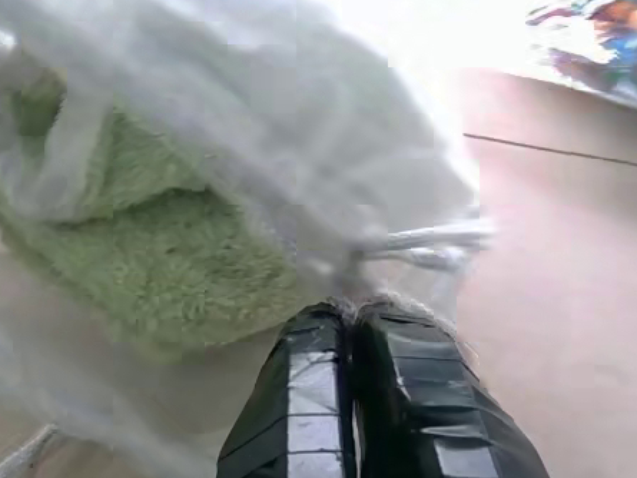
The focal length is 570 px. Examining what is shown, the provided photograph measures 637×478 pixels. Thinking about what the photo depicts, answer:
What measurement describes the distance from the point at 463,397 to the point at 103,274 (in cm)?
9.5

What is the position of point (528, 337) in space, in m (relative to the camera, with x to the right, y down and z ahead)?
(0.058, 0.028, 0.159)

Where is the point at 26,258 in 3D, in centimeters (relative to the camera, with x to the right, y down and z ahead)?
(-7.2, 0.5, 13.6)

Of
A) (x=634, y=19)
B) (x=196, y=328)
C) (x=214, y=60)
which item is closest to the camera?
(x=214, y=60)

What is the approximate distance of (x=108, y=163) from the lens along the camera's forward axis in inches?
4.73

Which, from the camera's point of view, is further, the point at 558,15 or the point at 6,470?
the point at 558,15

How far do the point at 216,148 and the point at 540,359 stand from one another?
10.8cm

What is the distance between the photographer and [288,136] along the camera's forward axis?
0.098m

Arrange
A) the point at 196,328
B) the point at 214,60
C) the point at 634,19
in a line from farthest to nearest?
the point at 634,19, the point at 196,328, the point at 214,60

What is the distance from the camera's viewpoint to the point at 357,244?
95 mm

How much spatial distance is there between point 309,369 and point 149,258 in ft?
0.234

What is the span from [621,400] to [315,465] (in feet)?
0.375

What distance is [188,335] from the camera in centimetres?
13.3

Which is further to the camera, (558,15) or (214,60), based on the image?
(558,15)

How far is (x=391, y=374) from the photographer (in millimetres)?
67

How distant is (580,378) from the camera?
14.7 centimetres

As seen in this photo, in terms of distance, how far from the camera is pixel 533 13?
24.8 cm

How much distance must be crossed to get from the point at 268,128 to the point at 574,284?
11.5 centimetres

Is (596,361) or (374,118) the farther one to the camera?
(596,361)

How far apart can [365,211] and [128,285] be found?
0.064m

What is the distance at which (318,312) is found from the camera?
8.7cm

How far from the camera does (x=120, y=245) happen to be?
0.423 feet

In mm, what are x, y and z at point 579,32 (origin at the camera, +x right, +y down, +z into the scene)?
(103, -81, 234)
